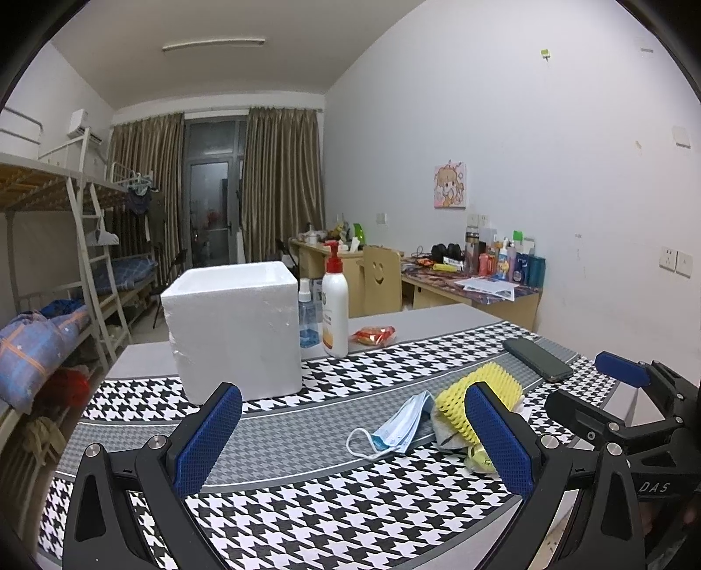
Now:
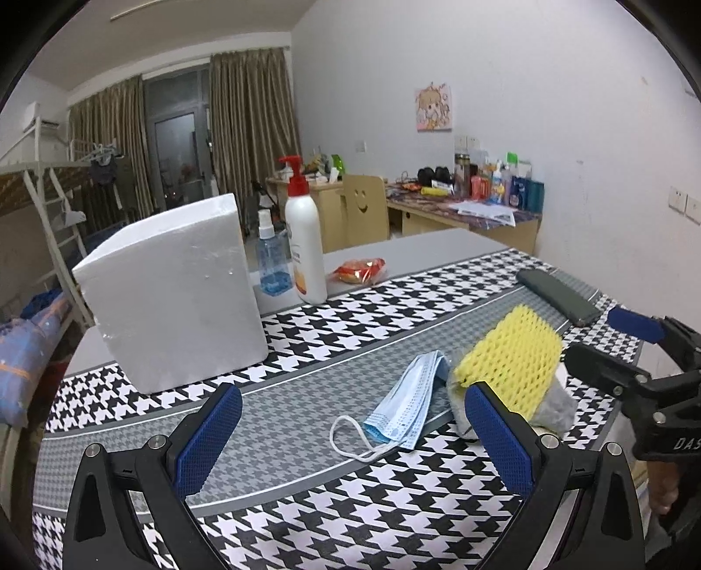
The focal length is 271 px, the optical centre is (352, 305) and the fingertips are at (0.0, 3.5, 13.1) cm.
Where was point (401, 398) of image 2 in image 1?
[398, 421]
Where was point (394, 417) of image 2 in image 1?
[393, 432]
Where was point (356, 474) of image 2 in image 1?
[363, 467]
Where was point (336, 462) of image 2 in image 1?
[350, 459]
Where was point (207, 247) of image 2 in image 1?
[274, 304]
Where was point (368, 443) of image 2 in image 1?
[374, 448]
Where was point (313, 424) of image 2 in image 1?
[334, 435]
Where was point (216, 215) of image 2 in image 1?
[282, 282]
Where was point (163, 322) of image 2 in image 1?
[228, 352]
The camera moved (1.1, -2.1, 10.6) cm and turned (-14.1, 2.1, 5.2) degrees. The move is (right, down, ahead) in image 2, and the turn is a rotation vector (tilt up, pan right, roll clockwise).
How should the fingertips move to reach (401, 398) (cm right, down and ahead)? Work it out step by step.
In image 1: (398, 421)
Lens distortion: too large to triangulate
Depth ≈ 20.6 cm
Right of the camera ≈ 3.9 cm
Down from the camera ≈ 7.5 cm
From the fingertips = (right, down, depth) - fingertips = (3.9, 7.5, 20.6) - (0.0, 3.5, 13.1) = (3.9, 4.0, 7.5) cm
Between the fingers? no
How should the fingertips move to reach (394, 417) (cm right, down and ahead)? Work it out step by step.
In image 1: (393, 432)
Lens distortion: too large to triangulate
Depth ≈ 19.7 cm
Right of the camera ≈ 3.3 cm
Down from the camera ≈ 8.8 cm
From the fingertips = (right, down, depth) - fingertips = (3.3, 8.8, 19.7) - (0.0, 3.5, 13.1) = (3.3, 5.3, 6.6) cm
Between the fingers? no
